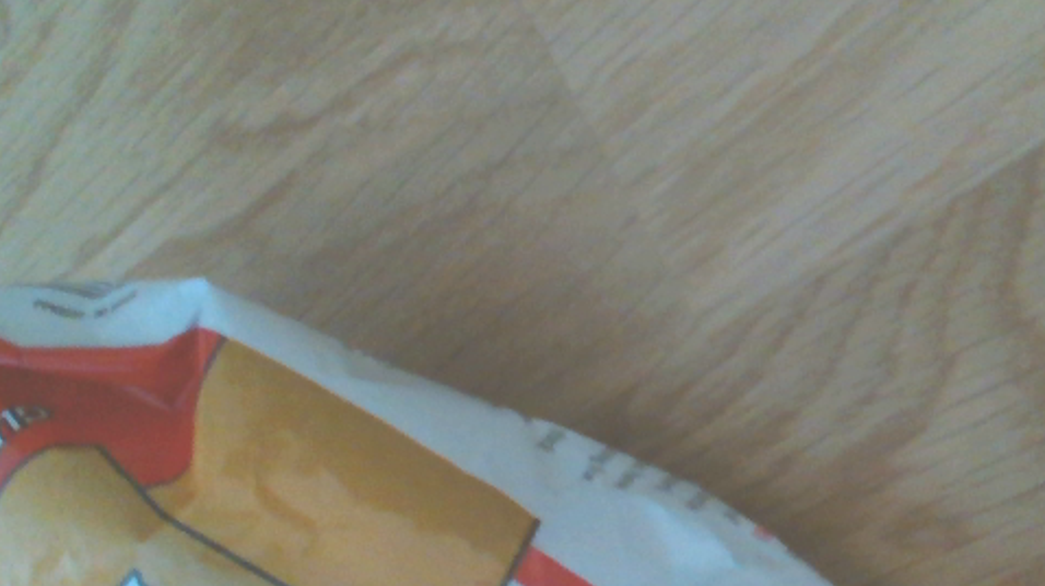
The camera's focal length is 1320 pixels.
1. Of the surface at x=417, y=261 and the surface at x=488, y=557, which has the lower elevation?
surface at x=417, y=261
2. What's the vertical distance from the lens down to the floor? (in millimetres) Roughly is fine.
143
